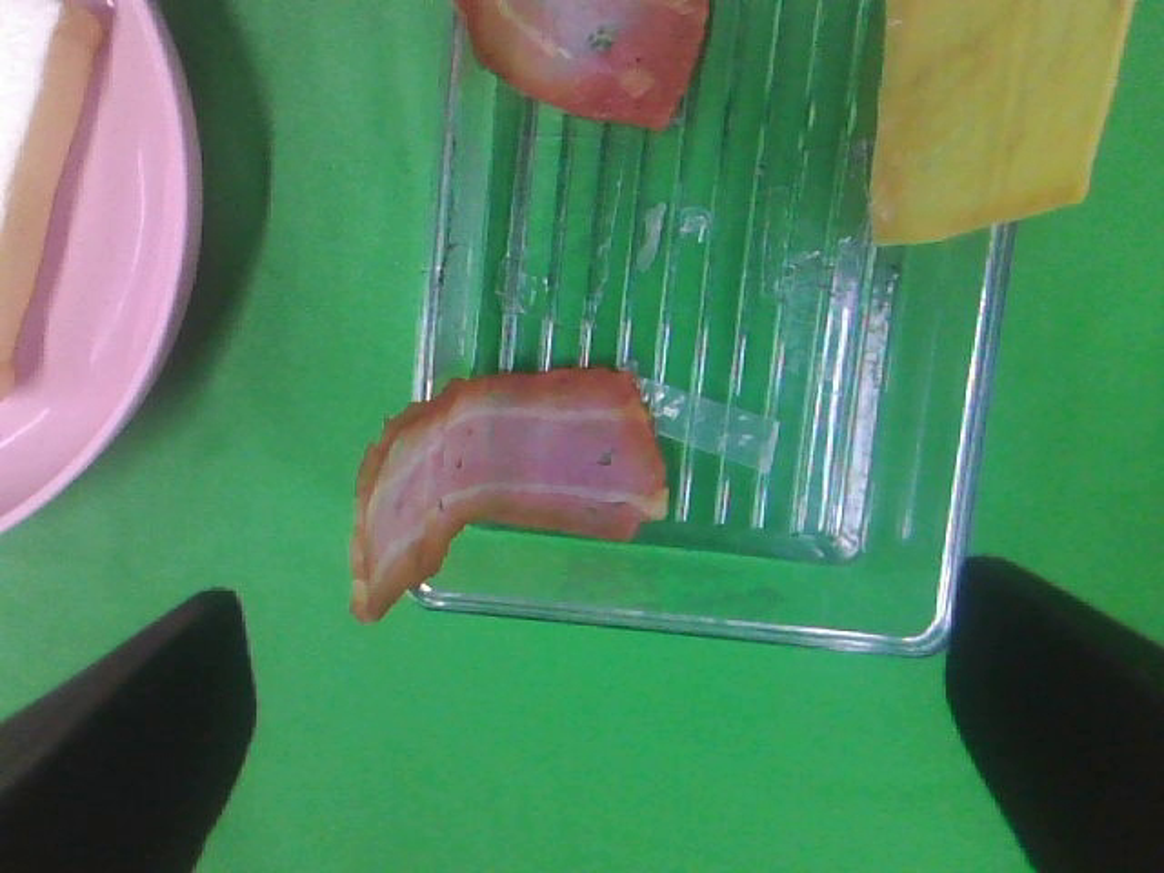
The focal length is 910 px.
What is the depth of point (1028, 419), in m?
0.26
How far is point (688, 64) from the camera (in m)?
0.24
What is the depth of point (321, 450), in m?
0.26
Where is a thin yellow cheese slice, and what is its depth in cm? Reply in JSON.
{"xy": [995, 86], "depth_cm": 20.4}
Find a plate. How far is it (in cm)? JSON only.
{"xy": [106, 310], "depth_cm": 25.3}
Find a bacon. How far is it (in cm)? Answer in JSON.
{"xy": [551, 450], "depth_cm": 25.7}
